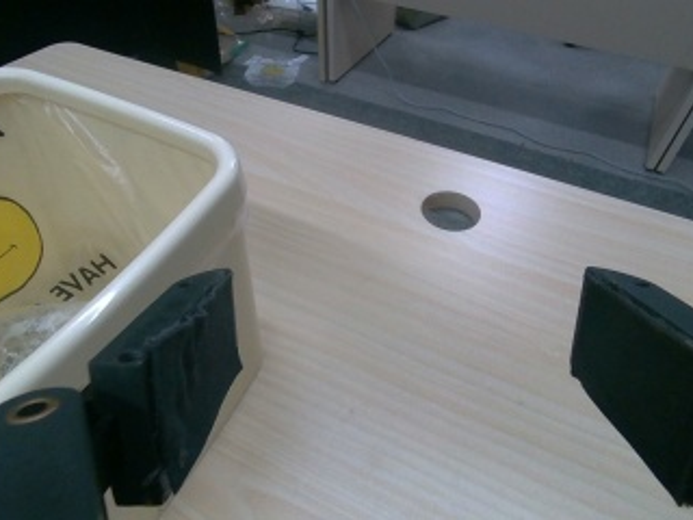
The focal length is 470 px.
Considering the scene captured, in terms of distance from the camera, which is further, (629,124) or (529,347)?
(629,124)

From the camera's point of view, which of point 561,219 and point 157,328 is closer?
point 157,328

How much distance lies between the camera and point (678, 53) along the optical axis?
1.271m

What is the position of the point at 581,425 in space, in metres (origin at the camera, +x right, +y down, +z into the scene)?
(0.137, 0.097, 0.270)

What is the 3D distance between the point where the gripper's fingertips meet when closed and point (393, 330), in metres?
0.207

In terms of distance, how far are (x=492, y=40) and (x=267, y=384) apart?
7.215 ft

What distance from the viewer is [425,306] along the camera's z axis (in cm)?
32.7

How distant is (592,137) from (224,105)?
1486 mm

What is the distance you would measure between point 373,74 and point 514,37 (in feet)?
2.494

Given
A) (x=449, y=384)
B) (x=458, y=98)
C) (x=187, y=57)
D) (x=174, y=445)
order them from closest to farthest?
(x=174, y=445)
(x=449, y=384)
(x=187, y=57)
(x=458, y=98)

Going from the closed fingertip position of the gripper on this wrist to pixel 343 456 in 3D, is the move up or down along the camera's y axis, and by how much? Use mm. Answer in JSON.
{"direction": "down", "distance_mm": 102}

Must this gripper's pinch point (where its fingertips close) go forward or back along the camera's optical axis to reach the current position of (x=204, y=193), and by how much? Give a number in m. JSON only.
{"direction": "forward", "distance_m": 0.068}

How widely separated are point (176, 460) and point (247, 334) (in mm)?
192

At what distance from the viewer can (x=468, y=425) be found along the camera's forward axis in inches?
10.66

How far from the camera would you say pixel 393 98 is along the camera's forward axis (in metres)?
1.729

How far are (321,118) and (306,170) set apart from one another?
0.288 feet

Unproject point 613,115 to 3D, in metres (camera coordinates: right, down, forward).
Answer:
(0.980, -0.528, 1.685)

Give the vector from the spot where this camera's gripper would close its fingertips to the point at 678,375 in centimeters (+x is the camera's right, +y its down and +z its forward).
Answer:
(3.7, 1.1, -4.4)

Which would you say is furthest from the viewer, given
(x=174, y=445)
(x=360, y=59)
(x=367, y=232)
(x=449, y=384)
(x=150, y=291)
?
(x=360, y=59)

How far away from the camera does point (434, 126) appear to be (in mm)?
1613

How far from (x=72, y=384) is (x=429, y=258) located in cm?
26.4

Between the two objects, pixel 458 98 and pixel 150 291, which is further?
pixel 458 98

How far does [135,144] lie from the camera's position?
22.6 centimetres

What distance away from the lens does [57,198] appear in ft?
0.913

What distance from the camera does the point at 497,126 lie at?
1620mm

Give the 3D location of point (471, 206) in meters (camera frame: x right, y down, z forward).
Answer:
(0.109, -0.046, 0.407)

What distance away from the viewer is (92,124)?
23.2 cm
